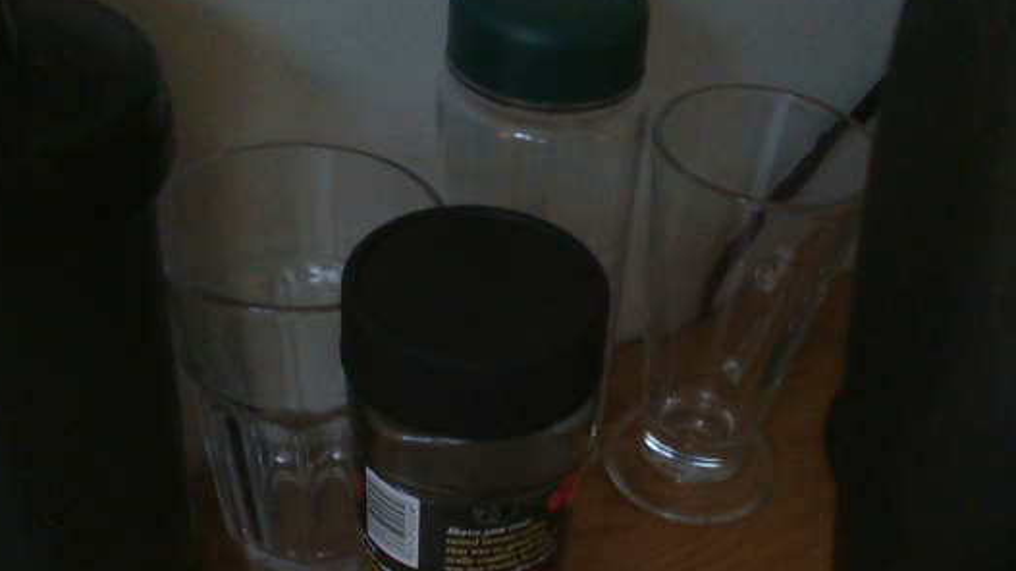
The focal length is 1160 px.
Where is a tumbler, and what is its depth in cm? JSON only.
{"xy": [288, 371], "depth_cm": 34.4}
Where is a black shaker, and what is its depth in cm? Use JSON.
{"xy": [56, 352], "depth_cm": 27.6}
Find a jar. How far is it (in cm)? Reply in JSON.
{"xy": [454, 554], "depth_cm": 31.6}
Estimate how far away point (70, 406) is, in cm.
29.0
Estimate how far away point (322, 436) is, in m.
0.371
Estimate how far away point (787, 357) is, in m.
0.442
